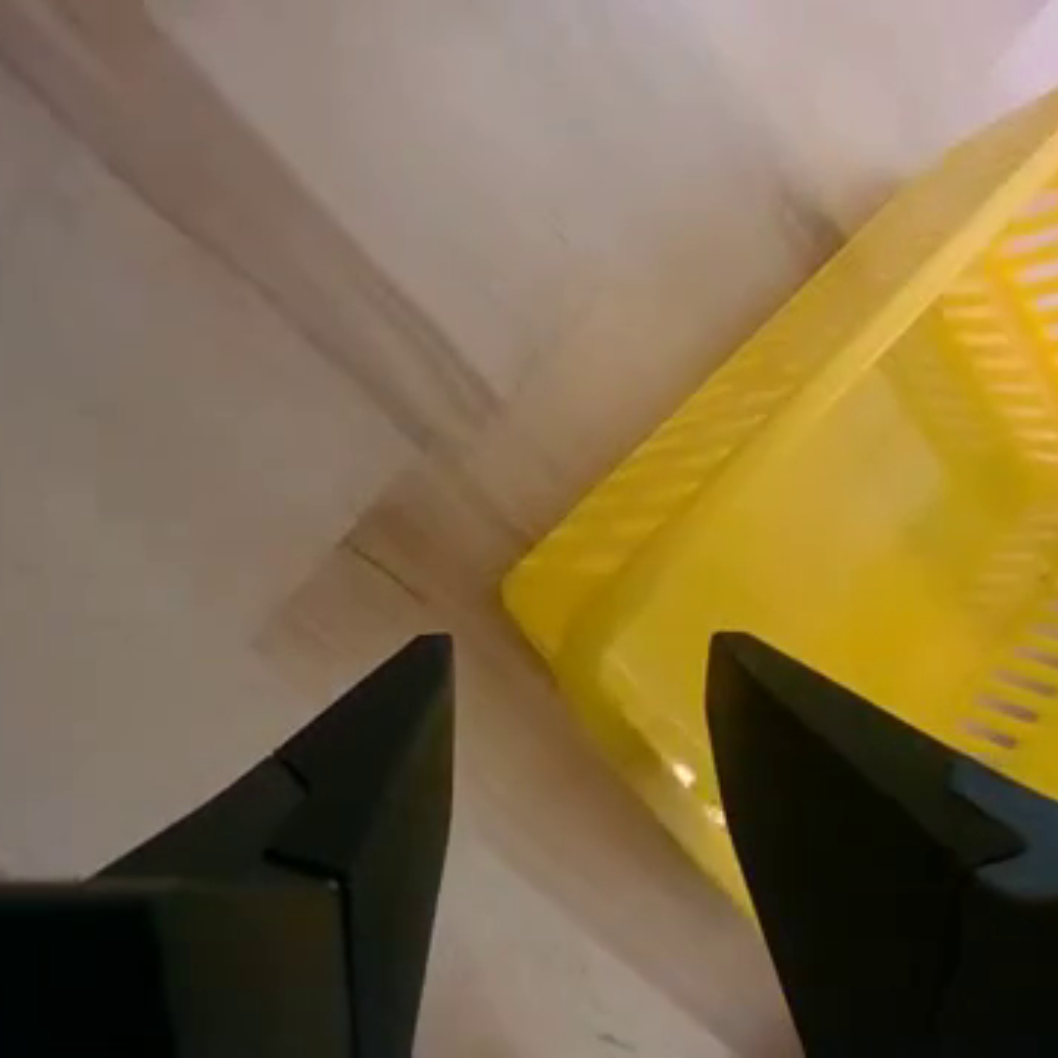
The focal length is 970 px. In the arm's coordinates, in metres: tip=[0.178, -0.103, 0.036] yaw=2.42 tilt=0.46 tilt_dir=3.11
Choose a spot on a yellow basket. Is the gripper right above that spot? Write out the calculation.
Yellow basket: at (1044, 480)
Going straight down, the gripper lands at: (458, 618)
Error right in the picture ≈ 0.143 m
Error up in the picture ≈ 0.022 m
Picture right, in the arm's axes = (cos(yaw), sin(yaw)) = (cos(2.42), sin(2.42)) = (-0.751, 0.661)
Picture up, in the arm's axes = (-sin(yaw), cos(yaw)) = (-0.661, -0.751)
Move = error right × picture right + error up × picture up = 0.143 × (-0.751, 0.661) + 0.022 × (-0.661, -0.751) = (-0.122, 0.078) m
Target = tip + move = (0.178, -0.103) + (-0.122, 0.078) = (0.056, -0.025) m
Length of the move = √((-0.122)² + 0.078²) = 0.145 m
Lined up (within 0.02 m)? 0.145 ≥ 0.02, so no
